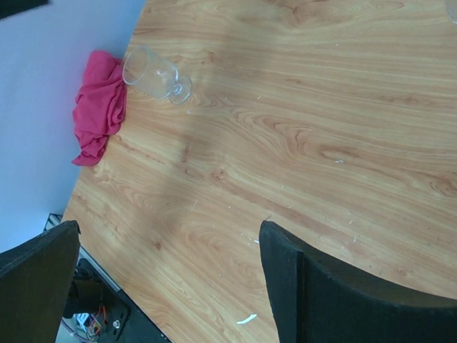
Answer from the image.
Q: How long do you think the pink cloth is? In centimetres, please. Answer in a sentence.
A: From one end to the other, the pink cloth is roughly 26.1 cm.
